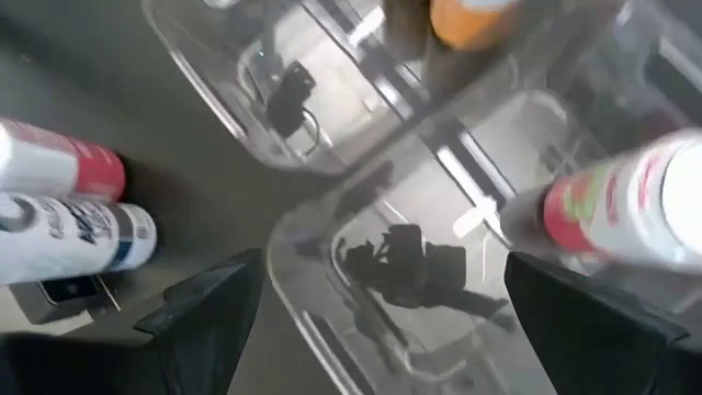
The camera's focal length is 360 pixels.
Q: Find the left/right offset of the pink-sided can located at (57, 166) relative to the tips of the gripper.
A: Left: 22.5 cm
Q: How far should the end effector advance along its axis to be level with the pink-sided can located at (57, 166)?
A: 15.3 cm
